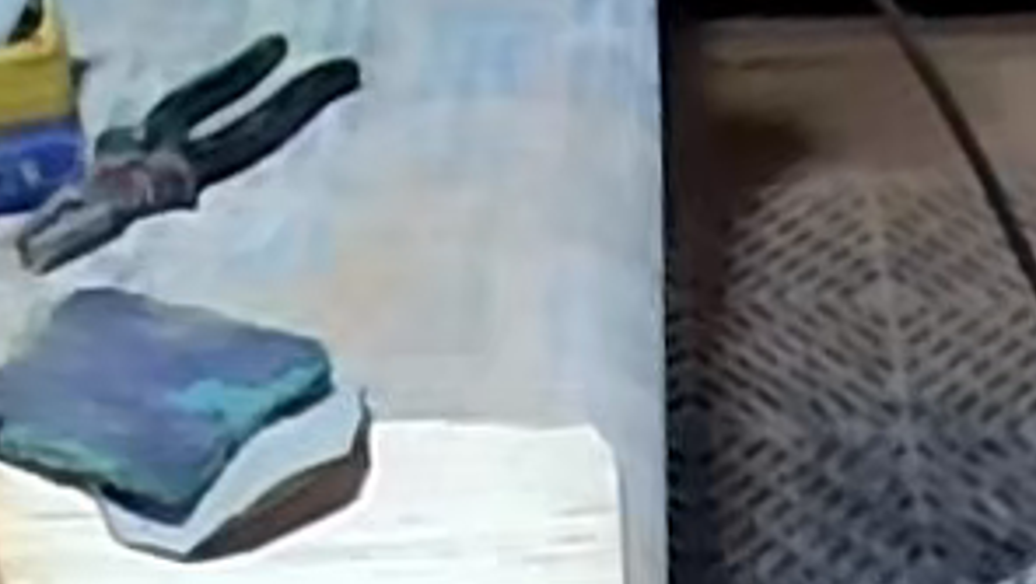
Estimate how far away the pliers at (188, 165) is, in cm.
91.9
